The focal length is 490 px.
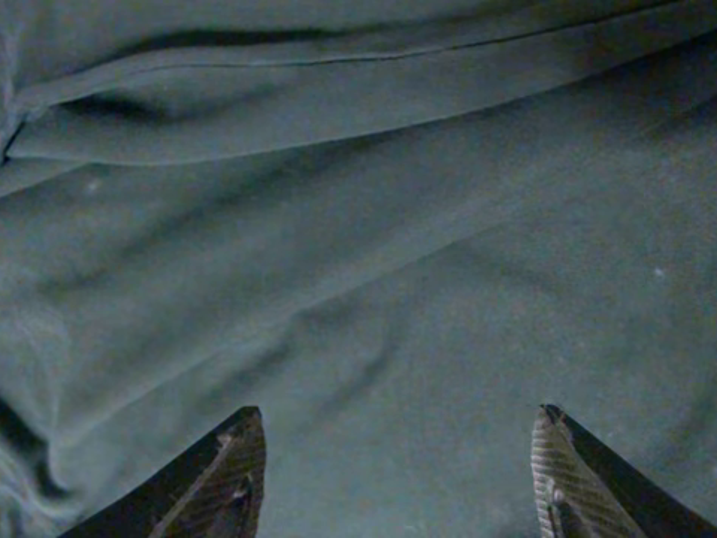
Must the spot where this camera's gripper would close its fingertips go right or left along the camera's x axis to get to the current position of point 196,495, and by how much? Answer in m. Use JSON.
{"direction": "left", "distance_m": 0.029}

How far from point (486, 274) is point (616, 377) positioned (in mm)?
66

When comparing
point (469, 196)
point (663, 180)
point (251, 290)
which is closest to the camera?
point (663, 180)

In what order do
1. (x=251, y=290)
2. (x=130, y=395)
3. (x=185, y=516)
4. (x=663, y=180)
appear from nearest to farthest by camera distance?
1. (x=185, y=516)
2. (x=663, y=180)
3. (x=251, y=290)
4. (x=130, y=395)

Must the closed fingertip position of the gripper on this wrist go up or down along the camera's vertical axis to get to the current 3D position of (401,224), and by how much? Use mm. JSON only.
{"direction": "up", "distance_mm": 53}

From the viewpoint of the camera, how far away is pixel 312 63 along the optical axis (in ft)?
0.62

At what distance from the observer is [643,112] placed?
0.15 meters

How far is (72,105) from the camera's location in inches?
9.28

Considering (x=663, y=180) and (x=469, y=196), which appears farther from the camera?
(x=469, y=196)

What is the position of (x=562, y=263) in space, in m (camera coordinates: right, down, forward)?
(0.078, -0.002, 0.179)

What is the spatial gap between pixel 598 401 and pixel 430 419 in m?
0.07

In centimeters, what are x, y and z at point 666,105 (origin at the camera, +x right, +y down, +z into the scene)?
(10.0, -5.3, 14.9)

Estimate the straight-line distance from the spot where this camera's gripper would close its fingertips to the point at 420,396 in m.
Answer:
0.13

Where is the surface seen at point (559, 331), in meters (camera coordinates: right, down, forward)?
(0.080, 0.025, 0.187)

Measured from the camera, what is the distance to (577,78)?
15.4cm

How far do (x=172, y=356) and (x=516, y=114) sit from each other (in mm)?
216

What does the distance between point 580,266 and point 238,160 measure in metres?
0.15

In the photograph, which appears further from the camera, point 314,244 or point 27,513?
point 27,513

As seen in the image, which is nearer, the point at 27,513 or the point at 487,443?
the point at 487,443

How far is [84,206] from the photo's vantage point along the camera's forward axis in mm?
265

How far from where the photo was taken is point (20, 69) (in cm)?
24.7

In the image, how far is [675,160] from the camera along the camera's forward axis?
15.4cm

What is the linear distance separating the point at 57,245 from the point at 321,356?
0.17 m

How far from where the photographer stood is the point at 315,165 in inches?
8.09

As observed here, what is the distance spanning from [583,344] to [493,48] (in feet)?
0.38

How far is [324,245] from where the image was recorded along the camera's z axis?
216 millimetres

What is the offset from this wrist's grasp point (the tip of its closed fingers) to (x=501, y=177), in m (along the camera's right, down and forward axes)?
(0.046, -0.069, 0.084)
